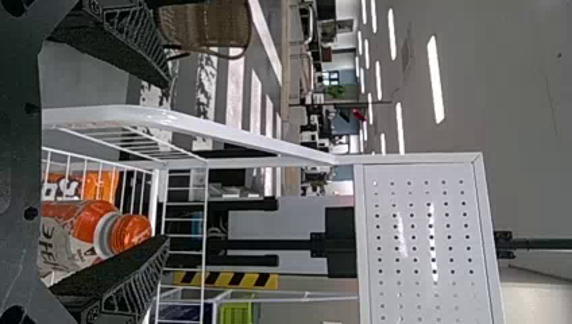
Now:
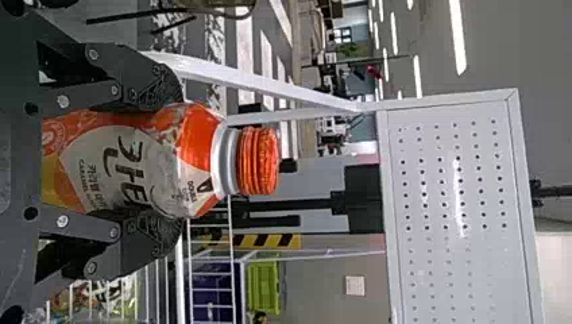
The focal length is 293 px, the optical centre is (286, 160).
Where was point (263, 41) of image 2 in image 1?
[254, 78]
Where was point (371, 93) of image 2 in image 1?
[356, 134]
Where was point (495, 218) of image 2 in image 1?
[464, 275]
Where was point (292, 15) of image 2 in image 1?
[283, 56]
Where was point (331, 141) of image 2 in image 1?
[314, 178]
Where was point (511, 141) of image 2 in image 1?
[478, 201]
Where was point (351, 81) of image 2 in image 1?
[337, 122]
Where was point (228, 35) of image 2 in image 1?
[220, 71]
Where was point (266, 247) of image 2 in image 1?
[241, 287]
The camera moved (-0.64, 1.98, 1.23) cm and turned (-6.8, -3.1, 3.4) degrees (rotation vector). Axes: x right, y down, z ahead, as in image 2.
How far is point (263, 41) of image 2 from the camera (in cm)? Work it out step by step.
Same point in image 1: (254, 78)
Lens distortion: small
Corrected for the turn = (254, 78) rotated by (6.8, 3.1, -3.4) degrees = (263, 41)
Shift in x = 263 - 263 = 0 px, too small to triangulate
Estimated depth ≈ 448.9 cm
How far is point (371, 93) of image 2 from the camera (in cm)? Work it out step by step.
Same point in image 1: (356, 134)
Lens distortion: small
Corrected for the turn = (356, 134) rotated by (6.8, 3.1, -3.4) degrees = (372, 93)
Shift in x = 372 - 371 = 1 px, too small to triangulate
Estimated depth ≈ 812.3 cm
